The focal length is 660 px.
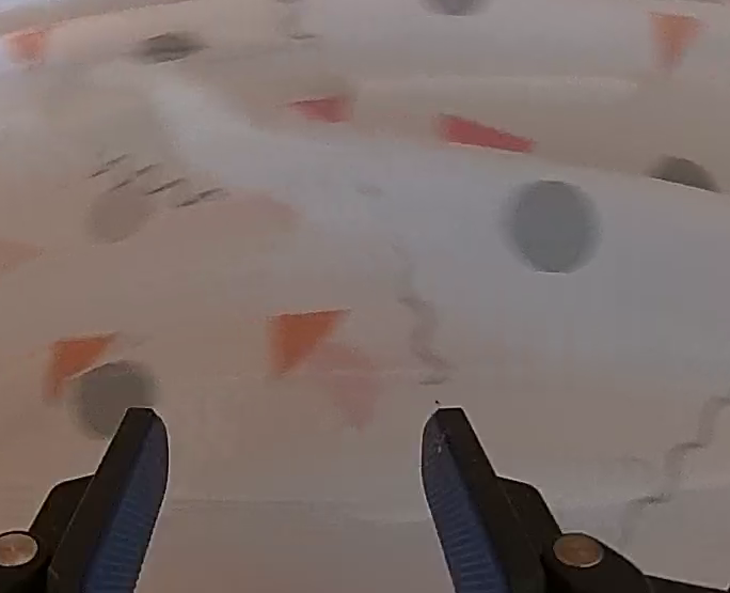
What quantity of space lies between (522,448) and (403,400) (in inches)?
1.64

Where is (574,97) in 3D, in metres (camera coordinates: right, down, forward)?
(0.093, -0.084, 0.267)

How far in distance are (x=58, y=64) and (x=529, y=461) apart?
274mm

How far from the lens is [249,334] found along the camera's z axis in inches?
8.99

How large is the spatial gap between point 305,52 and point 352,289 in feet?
0.38

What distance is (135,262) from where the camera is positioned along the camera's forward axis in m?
0.25

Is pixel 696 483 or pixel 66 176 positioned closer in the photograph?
pixel 696 483

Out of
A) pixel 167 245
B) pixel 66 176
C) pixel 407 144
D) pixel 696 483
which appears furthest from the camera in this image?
pixel 66 176

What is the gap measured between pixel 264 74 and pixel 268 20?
27 mm

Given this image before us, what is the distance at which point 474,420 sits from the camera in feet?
0.68

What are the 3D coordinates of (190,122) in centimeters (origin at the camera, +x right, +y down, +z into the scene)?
(-7.5, -7.5, 27.1)

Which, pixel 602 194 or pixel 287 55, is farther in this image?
pixel 287 55

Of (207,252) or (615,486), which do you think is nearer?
(615,486)

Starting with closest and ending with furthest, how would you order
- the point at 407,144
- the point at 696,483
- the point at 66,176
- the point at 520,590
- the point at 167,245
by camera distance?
the point at 520,590
the point at 696,483
the point at 407,144
the point at 167,245
the point at 66,176

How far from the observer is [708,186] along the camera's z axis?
0.815 ft

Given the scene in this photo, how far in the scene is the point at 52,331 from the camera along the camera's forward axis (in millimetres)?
233

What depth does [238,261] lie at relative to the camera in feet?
0.81

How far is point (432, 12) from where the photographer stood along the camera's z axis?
0.27 m

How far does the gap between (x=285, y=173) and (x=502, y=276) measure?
0.302 feet

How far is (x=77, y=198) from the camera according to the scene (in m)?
0.27

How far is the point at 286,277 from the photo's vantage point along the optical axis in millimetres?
240

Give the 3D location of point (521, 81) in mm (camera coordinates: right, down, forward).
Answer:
(69, -91, 269)

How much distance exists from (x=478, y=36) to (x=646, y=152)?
3.44 inches
